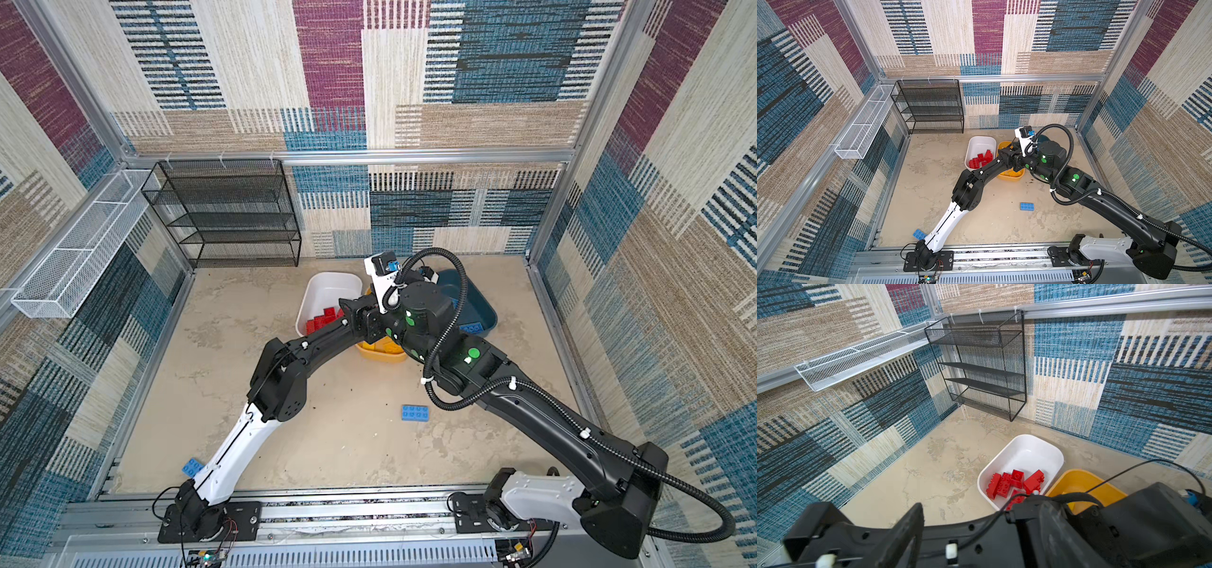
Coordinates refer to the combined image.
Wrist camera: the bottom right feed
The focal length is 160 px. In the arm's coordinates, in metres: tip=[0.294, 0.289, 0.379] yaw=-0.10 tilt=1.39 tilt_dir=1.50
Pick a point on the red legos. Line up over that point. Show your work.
Red legos: pixel (1013, 481)
Spot straight below the gripper: (994, 552)
Error right in the picture ≈ 0.039 m
Error up in the picture ≈ 0.225 m
Picture right, in the arm's axes = (cos(yaw), sin(yaw)) = (cos(-0.10), sin(-0.10)) = (0.995, -0.100)
Picture up, in the arm's axes = (-sin(yaw), cos(yaw)) = (0.100, 0.995)
Move = error right · picture right + error up · picture up = 0.039 · (0.995, -0.100) + 0.225 · (0.100, 0.995) = (0.061, 0.220) m
Target = tip + move = (0.294, 0.289) + (0.061, 0.220) = (0.355, 0.509) m
Length of the move = √(0.061² + 0.220²) = 0.228 m
Lined up to begin with (within 0.02 m)? 0.228 ≥ 0.02, so no
